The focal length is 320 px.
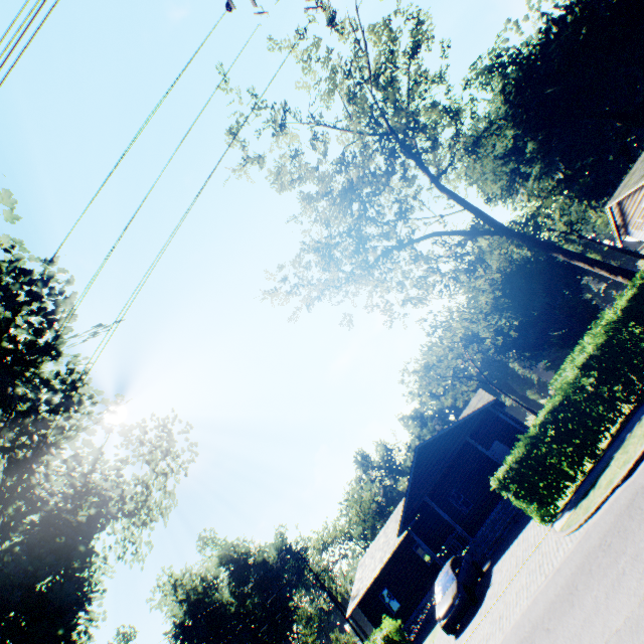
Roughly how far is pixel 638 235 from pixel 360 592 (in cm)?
4086

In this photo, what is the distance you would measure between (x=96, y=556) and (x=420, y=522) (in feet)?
73.2

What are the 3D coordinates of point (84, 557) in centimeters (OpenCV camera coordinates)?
(-711, 705, 962)

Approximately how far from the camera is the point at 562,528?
10.1 m

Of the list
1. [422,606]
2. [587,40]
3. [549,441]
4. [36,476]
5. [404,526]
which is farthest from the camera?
[587,40]

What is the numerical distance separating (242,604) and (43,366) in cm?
7732

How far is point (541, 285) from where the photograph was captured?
167 ft

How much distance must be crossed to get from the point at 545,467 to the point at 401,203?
17.6 meters

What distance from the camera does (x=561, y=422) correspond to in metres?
12.4

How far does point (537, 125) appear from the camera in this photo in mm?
48062

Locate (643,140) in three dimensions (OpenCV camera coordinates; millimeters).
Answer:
(55819, -31535, 55906)

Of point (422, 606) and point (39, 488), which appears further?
point (422, 606)

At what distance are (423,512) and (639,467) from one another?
2134 cm

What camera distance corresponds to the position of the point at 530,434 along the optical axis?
12.7 metres

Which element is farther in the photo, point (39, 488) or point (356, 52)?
point (356, 52)

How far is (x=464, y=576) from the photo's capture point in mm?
15727

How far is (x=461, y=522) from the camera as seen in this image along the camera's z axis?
2466cm

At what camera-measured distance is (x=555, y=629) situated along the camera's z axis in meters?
6.79

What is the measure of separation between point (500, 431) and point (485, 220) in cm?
1617

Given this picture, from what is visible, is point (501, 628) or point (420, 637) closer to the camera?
point (501, 628)

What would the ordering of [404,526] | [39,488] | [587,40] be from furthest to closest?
[587,40]
[404,526]
[39,488]

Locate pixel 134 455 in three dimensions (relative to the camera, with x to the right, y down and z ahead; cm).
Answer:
(-882, 626, 1512)

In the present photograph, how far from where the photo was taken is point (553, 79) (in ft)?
154
